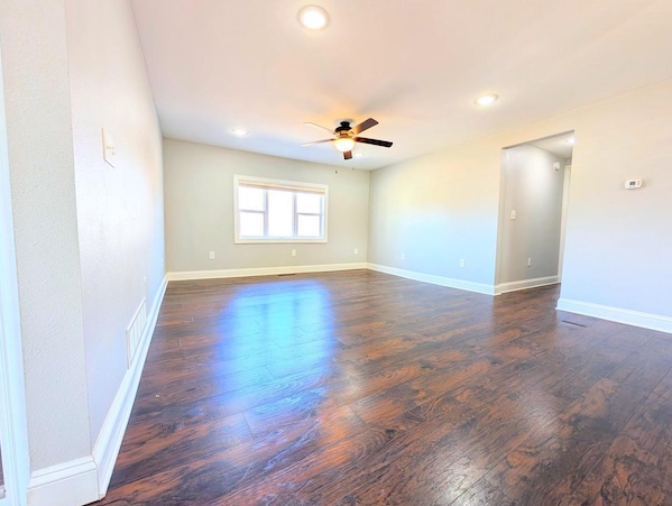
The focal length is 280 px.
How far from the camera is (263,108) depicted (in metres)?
3.25

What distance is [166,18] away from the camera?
191cm

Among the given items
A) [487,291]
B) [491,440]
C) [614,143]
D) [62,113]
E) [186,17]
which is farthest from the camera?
[487,291]

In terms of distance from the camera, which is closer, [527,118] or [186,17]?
[186,17]

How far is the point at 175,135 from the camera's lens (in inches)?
174

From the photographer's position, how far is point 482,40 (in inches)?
79.4

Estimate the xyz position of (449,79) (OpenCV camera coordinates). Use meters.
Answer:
(1.05, -1.60, 2.55)

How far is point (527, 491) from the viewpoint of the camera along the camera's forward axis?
39.3 inches

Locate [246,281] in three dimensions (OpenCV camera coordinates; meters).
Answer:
(-1.56, 0.49, 4.90)

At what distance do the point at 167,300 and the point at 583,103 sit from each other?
538cm

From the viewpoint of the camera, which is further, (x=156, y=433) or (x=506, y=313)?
(x=506, y=313)

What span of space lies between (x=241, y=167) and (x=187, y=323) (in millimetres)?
3417

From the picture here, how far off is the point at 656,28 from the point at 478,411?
111 inches

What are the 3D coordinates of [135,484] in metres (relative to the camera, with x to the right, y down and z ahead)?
(-0.72, 0.83, 1.02)

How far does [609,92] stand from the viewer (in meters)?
2.78

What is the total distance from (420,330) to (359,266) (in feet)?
13.4

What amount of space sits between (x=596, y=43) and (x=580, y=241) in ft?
6.80

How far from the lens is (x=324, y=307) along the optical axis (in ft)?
10.9

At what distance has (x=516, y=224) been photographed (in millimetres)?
4372

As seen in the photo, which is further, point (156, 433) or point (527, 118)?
point (527, 118)

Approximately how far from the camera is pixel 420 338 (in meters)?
2.44

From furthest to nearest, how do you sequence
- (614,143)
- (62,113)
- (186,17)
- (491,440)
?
(614,143) > (186,17) > (491,440) > (62,113)

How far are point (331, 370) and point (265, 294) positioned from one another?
2302 millimetres
